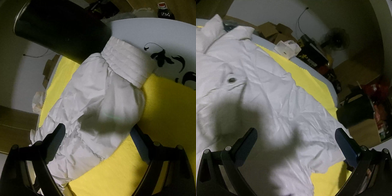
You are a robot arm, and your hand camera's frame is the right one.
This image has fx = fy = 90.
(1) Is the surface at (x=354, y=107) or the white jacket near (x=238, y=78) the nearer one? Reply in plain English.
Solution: The white jacket near (x=238, y=78).
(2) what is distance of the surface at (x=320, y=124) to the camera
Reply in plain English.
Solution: About 29.9 cm from the camera.
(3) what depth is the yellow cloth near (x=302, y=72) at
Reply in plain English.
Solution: I'd say 44.4 cm.
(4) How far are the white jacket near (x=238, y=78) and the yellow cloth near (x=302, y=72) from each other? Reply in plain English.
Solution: Somewhere around 32.9 cm.
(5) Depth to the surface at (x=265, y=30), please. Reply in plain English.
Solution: Close to 82.0 cm.
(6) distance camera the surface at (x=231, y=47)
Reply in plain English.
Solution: Estimated at 18.9 cm.
